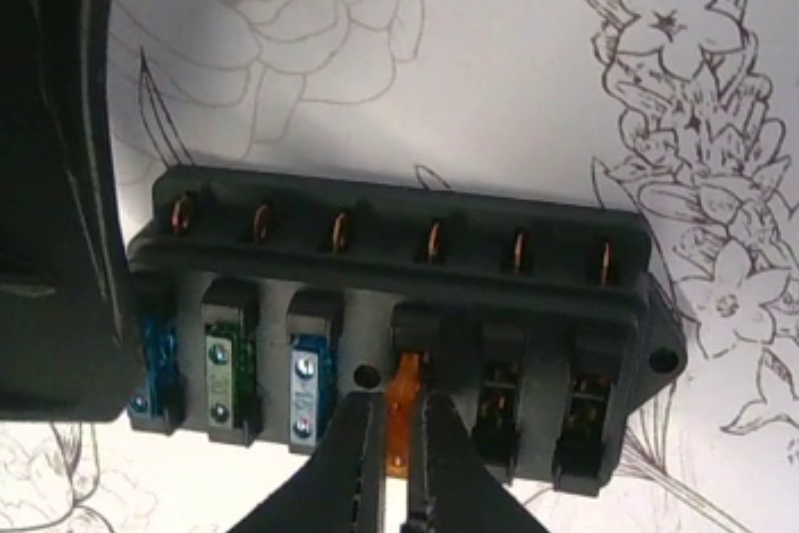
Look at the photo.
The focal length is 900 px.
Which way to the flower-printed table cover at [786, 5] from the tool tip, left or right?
right
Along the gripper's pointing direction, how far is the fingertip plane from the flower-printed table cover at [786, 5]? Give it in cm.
about 4.9 cm
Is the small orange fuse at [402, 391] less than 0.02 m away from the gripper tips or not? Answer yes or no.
yes
